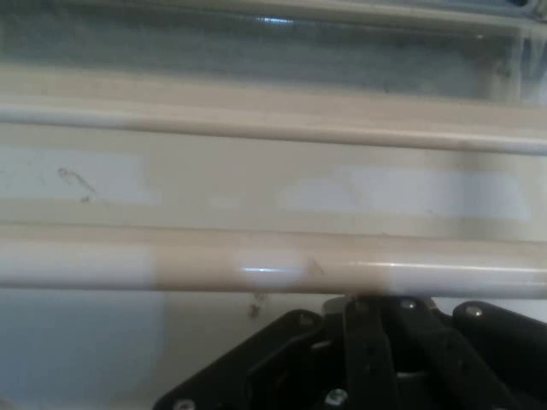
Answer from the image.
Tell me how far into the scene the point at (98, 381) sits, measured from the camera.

Roughly 24.2 centimeters from the viewpoint.

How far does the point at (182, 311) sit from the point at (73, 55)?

Straight line: 20.5 centimeters.

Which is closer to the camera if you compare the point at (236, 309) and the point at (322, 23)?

That's the point at (236, 309).

